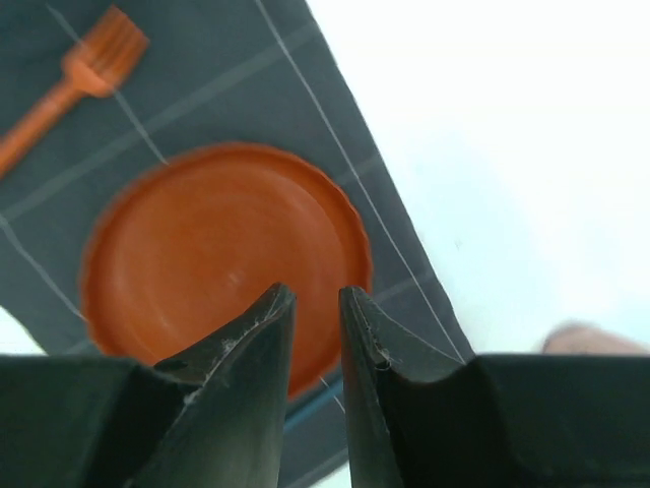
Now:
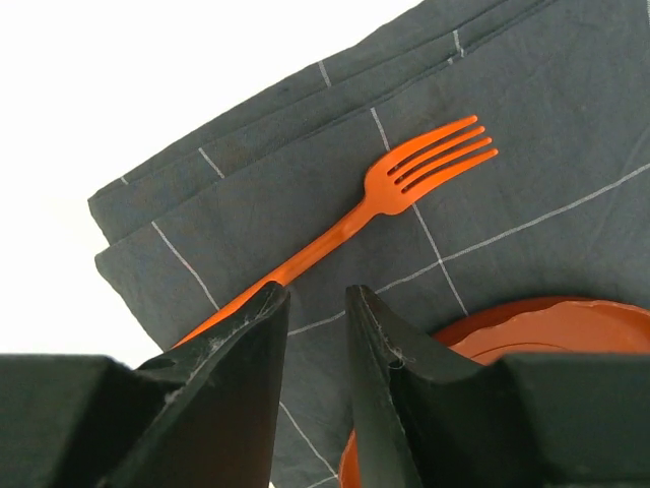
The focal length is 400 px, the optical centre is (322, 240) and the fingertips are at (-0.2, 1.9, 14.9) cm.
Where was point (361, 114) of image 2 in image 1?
[38, 9]
